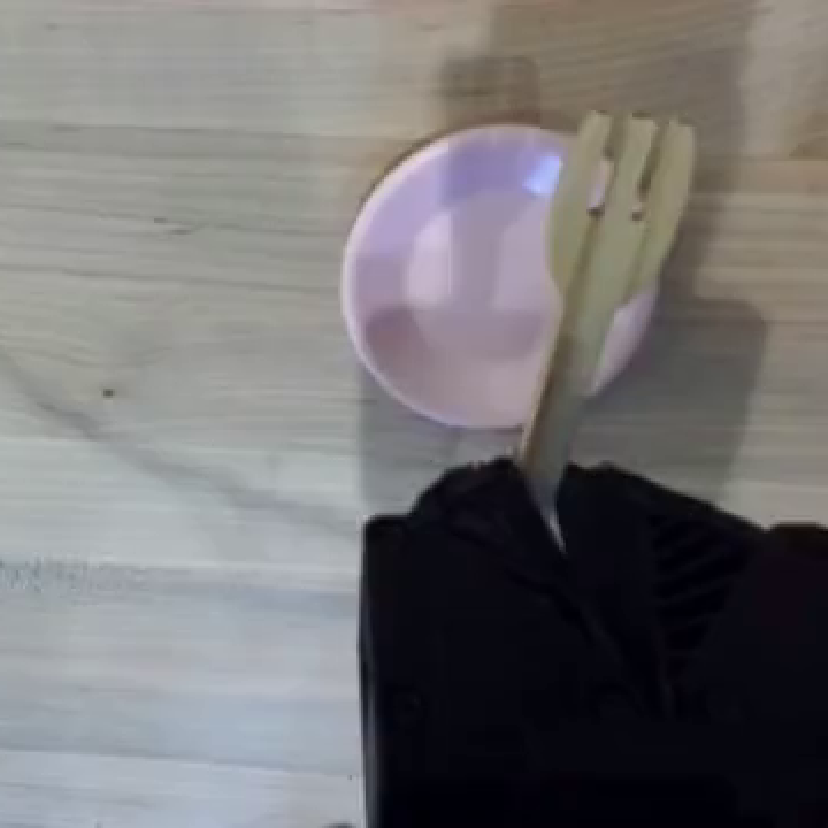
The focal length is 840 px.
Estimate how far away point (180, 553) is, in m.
0.27
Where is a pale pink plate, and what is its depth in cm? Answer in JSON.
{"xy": [451, 302], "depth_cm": 22.2}
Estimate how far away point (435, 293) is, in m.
0.22
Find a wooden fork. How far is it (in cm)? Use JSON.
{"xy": [610, 240], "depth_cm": 18.4}
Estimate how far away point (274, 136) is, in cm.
21.1
